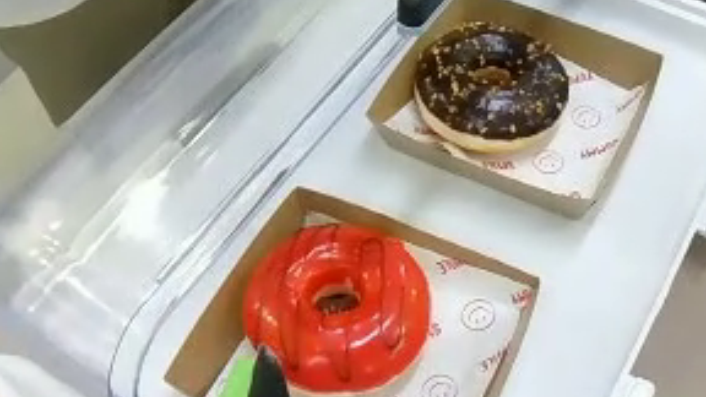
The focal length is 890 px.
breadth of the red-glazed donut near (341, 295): 8.9 centimeters.
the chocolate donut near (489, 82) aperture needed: 9.0 centimeters.
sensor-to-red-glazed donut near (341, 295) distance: 43.1 centimeters.
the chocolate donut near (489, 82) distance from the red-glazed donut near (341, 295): 16.1 centimeters.
